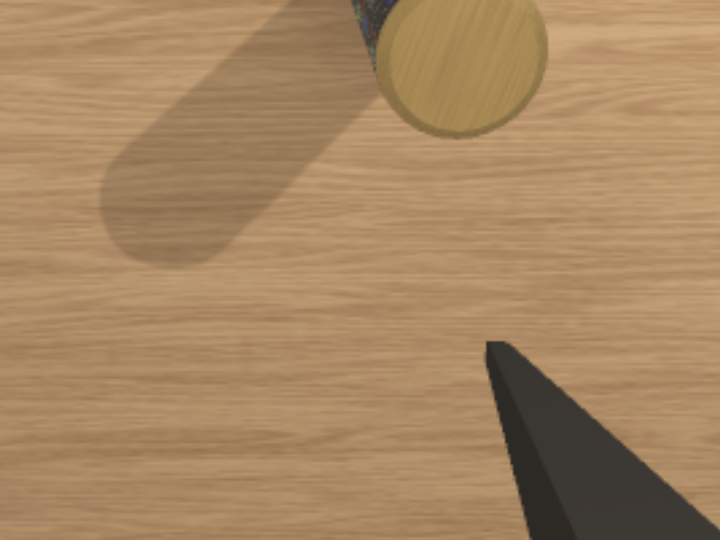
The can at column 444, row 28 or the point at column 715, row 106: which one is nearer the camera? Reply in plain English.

Weighing the can at column 444, row 28 against the point at column 715, row 106 for camera distance, the nearer is the can at column 444, row 28.

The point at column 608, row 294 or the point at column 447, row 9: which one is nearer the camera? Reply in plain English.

Weighing the point at column 608, row 294 against the point at column 447, row 9 for camera distance, the nearer is the point at column 447, row 9.

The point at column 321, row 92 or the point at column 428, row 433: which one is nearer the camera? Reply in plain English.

Weighing the point at column 321, row 92 against the point at column 428, row 433 for camera distance, the nearer is the point at column 321, row 92.

